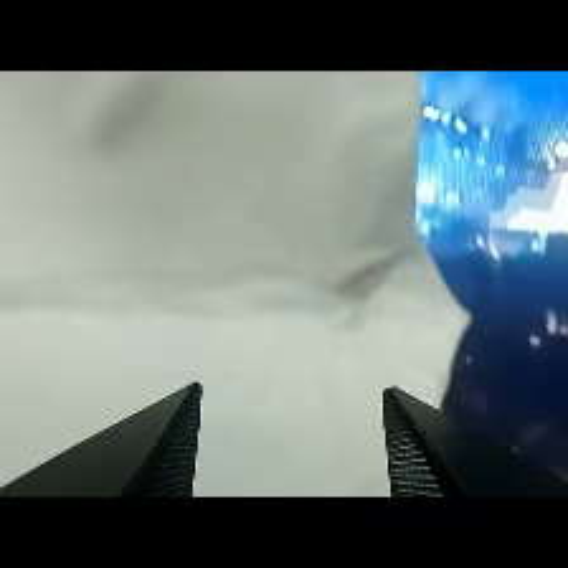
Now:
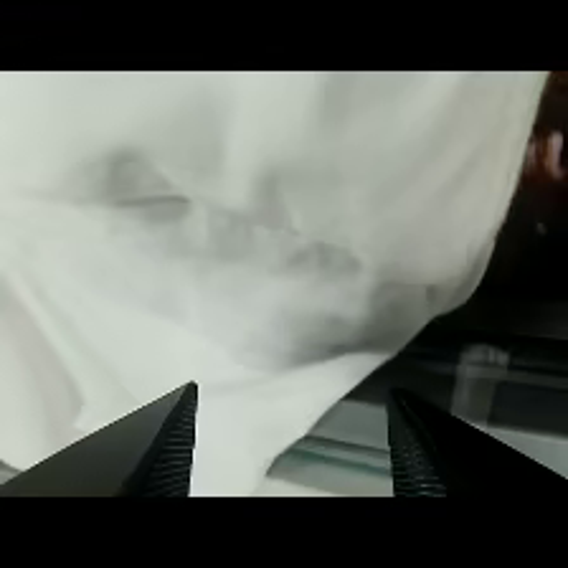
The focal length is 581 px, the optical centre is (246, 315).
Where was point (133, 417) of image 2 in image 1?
on the gripper
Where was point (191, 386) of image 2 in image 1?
on the gripper
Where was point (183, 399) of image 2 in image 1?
on the gripper
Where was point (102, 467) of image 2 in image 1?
on the gripper
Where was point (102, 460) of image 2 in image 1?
on the gripper
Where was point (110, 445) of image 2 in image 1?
on the gripper
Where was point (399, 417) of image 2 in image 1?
on the gripper
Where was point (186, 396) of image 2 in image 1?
on the gripper
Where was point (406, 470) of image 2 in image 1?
on the gripper
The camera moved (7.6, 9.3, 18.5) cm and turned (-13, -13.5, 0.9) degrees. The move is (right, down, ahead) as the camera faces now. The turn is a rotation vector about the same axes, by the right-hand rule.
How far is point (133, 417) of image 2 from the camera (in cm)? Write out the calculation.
Same point in image 1: it moves with the camera, so can't triangulate
Depth ≈ 13.9 cm
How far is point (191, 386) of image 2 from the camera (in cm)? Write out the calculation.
Same point in image 1: it moves with the camera, so can't triangulate
Depth ≈ 16.5 cm
